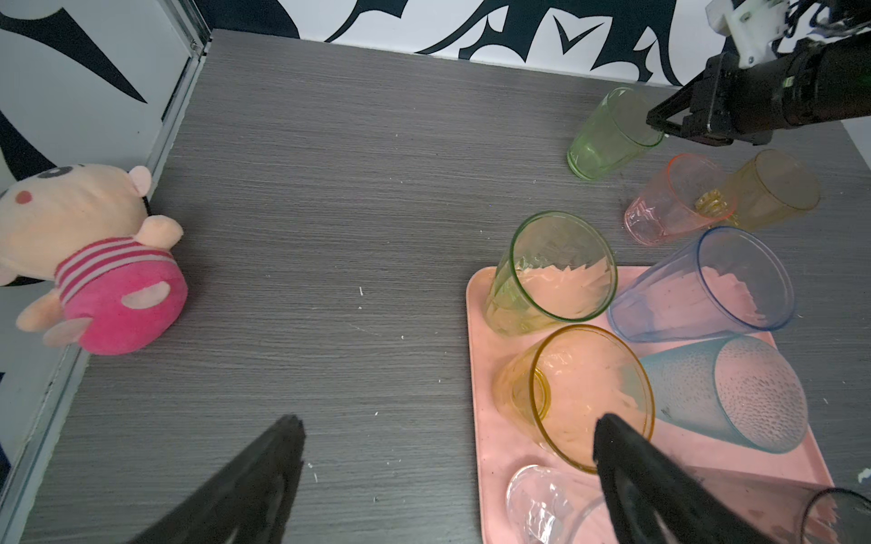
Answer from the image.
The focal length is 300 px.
Aligning the TCP with the plush pig seen at column 94, row 263 requires a shift to the left.
The distance separating the salmon-pink tray seen at column 481, row 330 from the fingertips is 24.9 centimetres.
The approach depth from the fingertips to the plush pig seen at column 94, row 263 is about 16.3 centimetres.
